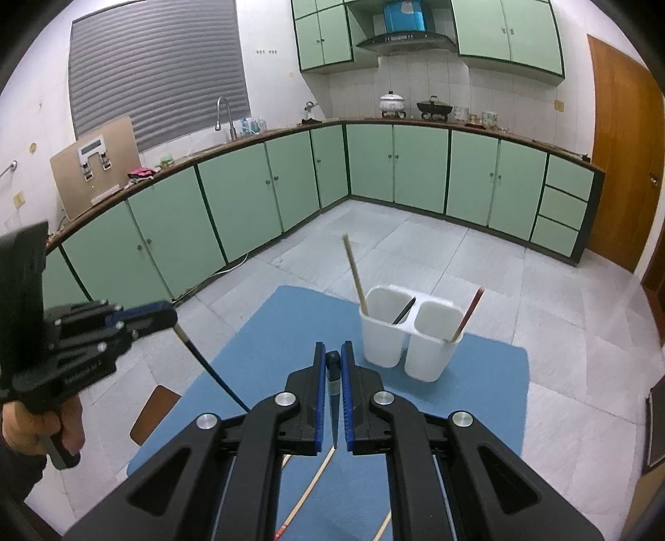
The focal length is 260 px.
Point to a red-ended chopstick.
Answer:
(474, 301)

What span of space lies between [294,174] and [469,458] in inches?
77.01

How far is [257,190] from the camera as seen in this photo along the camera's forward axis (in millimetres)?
1575

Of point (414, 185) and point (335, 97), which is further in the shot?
point (335, 97)

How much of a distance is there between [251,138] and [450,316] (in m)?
1.592

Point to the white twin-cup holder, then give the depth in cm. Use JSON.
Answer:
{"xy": [410, 346], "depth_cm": 35.8}

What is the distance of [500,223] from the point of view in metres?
1.613

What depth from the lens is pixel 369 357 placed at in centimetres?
42.9

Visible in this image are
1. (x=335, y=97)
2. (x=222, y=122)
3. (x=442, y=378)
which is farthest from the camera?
(x=335, y=97)

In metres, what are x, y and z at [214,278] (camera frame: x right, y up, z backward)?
(-0.808, 0.036, -1.615)

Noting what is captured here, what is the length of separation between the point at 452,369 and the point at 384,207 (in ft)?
6.604

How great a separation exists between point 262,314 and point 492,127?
193.8 cm

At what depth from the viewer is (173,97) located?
121.8 centimetres

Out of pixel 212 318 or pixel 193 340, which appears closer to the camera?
pixel 193 340

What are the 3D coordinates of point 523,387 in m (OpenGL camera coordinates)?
(0.345, -0.189, -0.338)

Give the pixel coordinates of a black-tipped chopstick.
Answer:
(333, 395)

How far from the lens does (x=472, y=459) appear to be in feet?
0.157

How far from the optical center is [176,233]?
1.247m

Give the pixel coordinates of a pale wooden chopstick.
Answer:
(354,271)

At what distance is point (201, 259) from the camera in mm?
1441

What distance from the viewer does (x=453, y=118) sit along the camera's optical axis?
1625 mm
